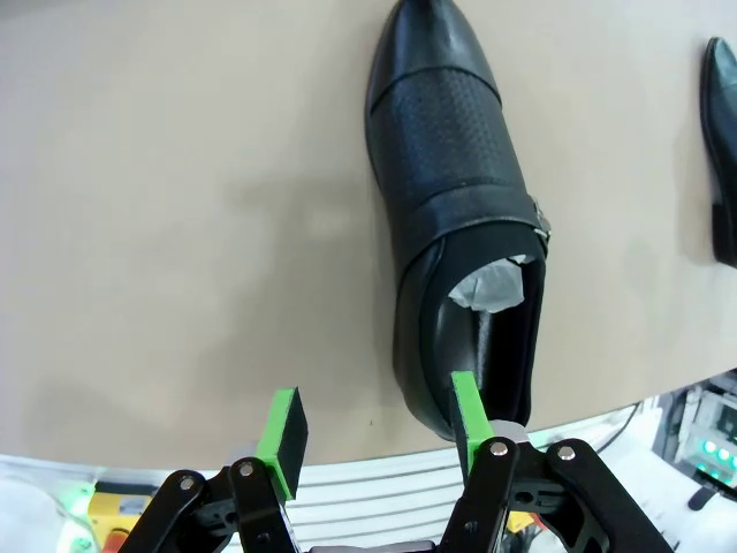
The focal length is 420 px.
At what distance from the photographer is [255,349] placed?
253mm

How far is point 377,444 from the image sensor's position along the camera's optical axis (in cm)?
28.8

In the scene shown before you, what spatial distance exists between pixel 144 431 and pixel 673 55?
582 millimetres

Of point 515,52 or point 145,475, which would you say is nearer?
point 515,52

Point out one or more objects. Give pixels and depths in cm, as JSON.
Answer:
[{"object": "shoe", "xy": [458, 226], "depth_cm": 18.1}]

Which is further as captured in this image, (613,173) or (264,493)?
(613,173)

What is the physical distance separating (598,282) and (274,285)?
25.9cm

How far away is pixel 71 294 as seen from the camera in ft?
0.703

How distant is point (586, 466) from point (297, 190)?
0.209 m

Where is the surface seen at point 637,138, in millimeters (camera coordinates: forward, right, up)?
(307, 237, 130)

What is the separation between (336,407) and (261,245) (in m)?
0.118

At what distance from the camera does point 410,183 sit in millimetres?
204

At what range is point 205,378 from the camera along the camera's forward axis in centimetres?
24.7

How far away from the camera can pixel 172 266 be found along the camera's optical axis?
0.755 feet

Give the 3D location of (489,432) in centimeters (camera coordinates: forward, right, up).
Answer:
(10.8, 3.2, -4.1)

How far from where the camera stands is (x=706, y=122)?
1.061 ft

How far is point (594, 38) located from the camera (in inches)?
11.02

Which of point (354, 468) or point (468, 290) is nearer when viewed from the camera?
point (468, 290)
